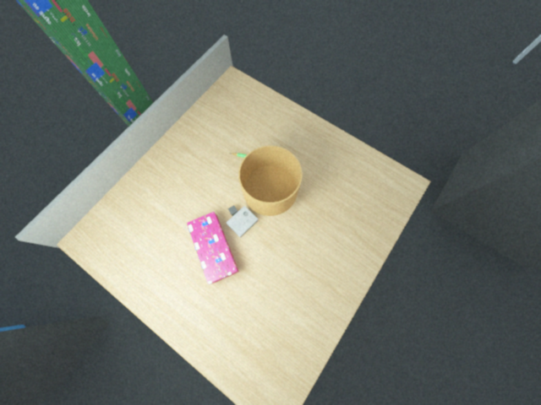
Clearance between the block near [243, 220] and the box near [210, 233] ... 3 cm
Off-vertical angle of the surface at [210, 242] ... 90°
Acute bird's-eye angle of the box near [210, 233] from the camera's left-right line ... 66°
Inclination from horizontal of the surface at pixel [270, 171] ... 0°
